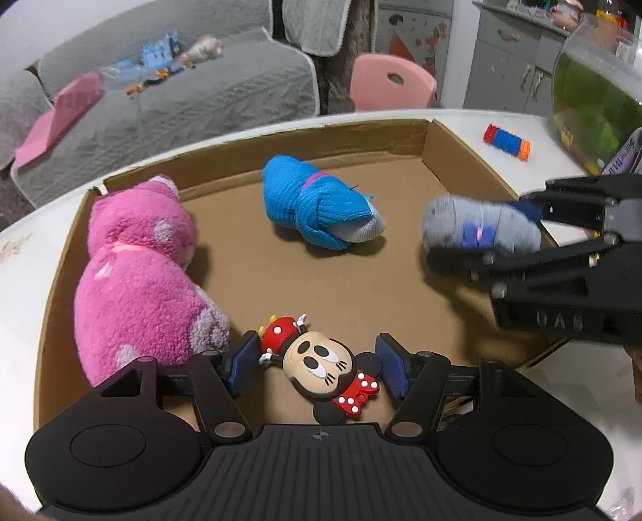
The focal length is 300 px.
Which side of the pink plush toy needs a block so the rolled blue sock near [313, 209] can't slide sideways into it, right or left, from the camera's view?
Right
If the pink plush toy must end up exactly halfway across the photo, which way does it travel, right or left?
Right
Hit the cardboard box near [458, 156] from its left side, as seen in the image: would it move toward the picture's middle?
No
